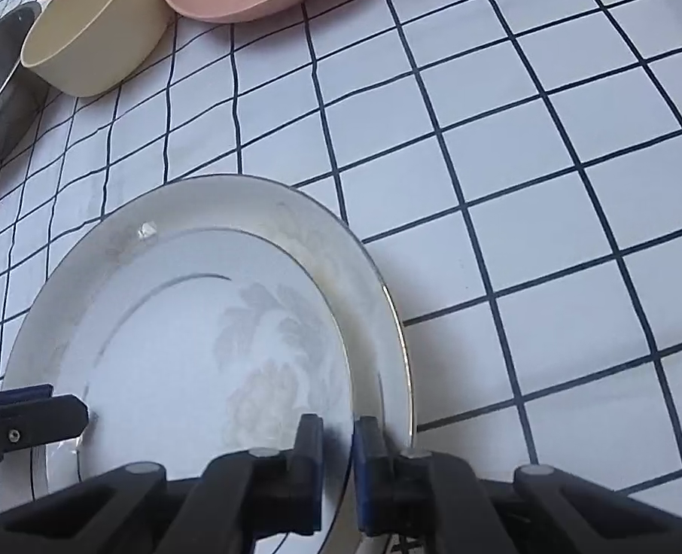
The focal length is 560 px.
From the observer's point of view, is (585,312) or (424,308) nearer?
(585,312)

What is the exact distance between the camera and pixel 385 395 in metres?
0.15

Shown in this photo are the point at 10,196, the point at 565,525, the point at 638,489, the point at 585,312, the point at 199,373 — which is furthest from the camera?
the point at 10,196

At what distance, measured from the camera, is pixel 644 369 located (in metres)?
0.15

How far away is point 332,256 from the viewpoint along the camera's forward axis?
0.17 meters

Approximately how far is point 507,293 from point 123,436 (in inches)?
6.01

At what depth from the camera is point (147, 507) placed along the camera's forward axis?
0.08 m

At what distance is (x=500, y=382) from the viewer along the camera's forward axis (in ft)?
0.57

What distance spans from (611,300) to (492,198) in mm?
59

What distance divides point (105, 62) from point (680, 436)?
361 mm

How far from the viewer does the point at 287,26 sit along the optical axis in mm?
292

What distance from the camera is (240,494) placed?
8.1 centimetres

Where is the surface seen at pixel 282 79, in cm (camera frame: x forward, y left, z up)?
(27.5, 3.0, 10.2)

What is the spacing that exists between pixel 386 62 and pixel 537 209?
107 millimetres

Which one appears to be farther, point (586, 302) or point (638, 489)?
point (586, 302)

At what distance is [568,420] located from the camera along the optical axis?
0.523ft

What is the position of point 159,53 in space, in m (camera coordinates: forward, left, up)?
(0.342, 0.121, 0.151)

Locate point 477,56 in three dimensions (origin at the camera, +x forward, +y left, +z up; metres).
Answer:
(0.228, -0.060, 0.097)

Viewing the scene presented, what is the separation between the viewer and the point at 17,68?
337 millimetres

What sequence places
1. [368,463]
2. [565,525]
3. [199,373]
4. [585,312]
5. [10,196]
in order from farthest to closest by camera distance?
1. [10,196]
2. [199,373]
3. [585,312]
4. [368,463]
5. [565,525]

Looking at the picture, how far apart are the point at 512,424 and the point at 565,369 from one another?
0.97 inches

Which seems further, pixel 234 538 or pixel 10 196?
pixel 10 196

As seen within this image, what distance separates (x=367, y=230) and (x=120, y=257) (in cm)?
11.0
